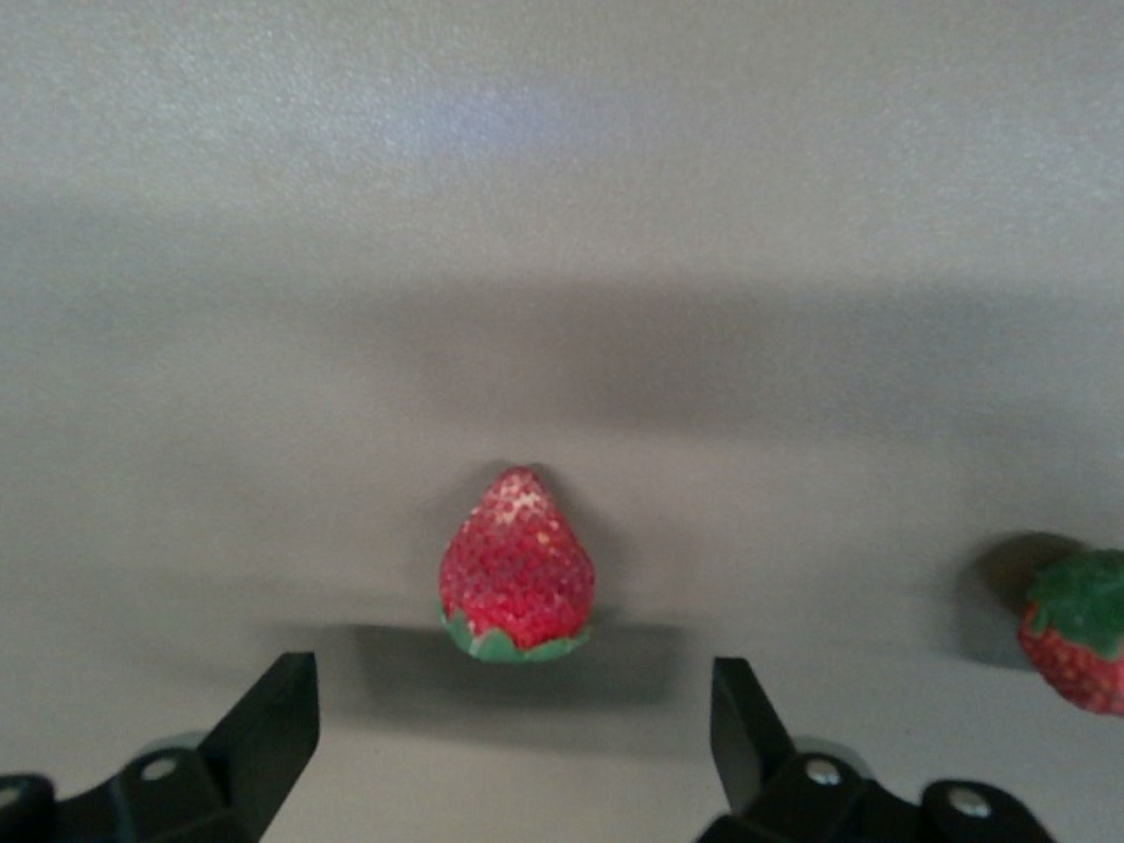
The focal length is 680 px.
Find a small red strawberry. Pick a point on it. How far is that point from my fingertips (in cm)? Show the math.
Where the fingertips would meet: pixel (521, 671), depth ≈ 16.4 cm
Small red strawberry: pixel (517, 571), depth ≈ 12.9 cm
Ahead = object depth - fingertip depth = 12.9 - 16.4 = -3.5 cm
Right of the fingertips ≈ 0.1 cm
Down from the fingertips ≈ -3.2 cm
Total distance = sqrt(ahead^2 + right^2 + down^2) = sqrt((-3.5)^2 + 0.1^2 + (-3.2)^2) = 4.7 cm
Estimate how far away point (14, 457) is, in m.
0.146
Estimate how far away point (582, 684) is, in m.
0.162
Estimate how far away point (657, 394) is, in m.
0.141
